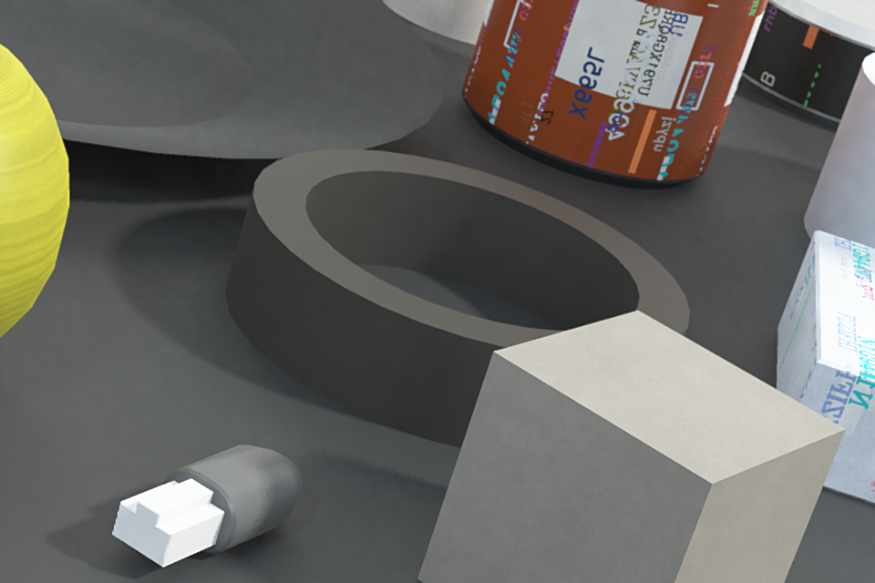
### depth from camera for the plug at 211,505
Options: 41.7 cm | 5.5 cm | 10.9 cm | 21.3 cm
41.7 cm

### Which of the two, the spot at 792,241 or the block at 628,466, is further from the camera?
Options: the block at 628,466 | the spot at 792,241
the spot at 792,241

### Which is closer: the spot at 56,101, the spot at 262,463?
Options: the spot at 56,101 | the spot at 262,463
the spot at 262,463

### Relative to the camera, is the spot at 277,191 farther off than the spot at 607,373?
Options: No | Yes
Yes

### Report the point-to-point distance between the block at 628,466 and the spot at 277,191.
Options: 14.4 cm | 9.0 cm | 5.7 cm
14.4 cm

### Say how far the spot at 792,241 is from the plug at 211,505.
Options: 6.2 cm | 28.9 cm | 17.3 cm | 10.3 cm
28.9 cm

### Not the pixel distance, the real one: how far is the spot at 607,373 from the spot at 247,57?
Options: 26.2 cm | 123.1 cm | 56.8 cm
26.2 cm

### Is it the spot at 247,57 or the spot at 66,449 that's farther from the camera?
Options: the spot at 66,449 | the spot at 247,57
the spot at 247,57

